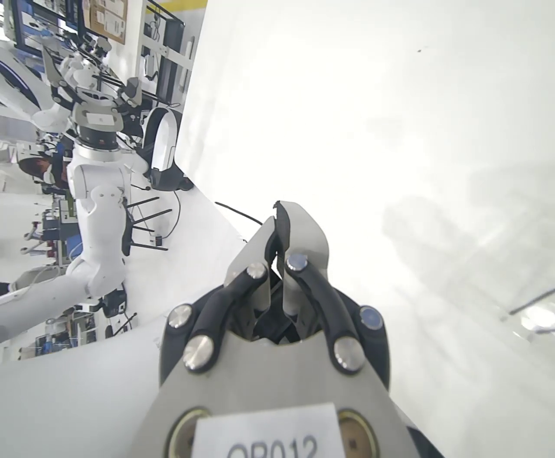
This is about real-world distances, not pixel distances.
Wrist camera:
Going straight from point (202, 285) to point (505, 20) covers 218.5cm.
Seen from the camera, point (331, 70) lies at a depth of 28.1cm.
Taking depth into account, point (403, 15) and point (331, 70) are 9.0cm apart.
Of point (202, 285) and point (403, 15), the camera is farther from point (202, 285).
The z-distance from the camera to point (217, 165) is 47.1cm.
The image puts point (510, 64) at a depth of 17.3cm.
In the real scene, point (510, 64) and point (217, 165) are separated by 46.6cm, point to point.
